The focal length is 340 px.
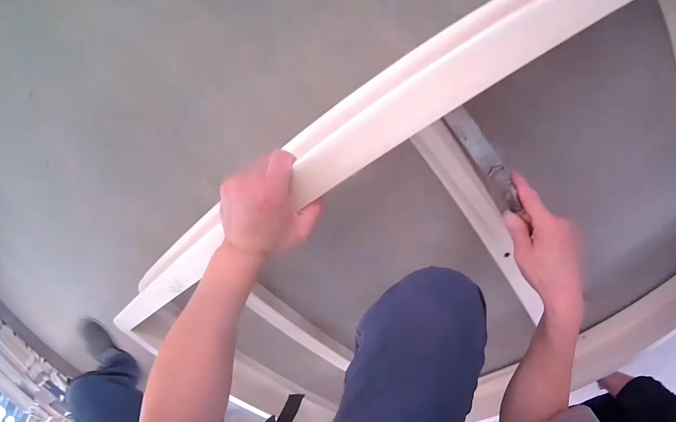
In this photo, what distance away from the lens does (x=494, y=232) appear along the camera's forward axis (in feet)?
1.563

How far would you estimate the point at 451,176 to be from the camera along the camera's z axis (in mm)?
439

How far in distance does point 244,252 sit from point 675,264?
3.404 feet

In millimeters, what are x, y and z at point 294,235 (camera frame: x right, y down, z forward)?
(-47, 26, 361)

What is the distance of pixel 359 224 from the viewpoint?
55.2 cm

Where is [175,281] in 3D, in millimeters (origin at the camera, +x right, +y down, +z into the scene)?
(-266, 116, 495)

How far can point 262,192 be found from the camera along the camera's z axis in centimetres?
34.0

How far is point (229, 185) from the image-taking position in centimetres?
35.5

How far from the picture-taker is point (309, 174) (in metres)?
0.346

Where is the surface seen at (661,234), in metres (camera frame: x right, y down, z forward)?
(0.705, 0.061, 0.479)

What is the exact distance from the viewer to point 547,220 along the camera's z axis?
1.051ft

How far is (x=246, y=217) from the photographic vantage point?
346mm

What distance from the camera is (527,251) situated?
325 mm
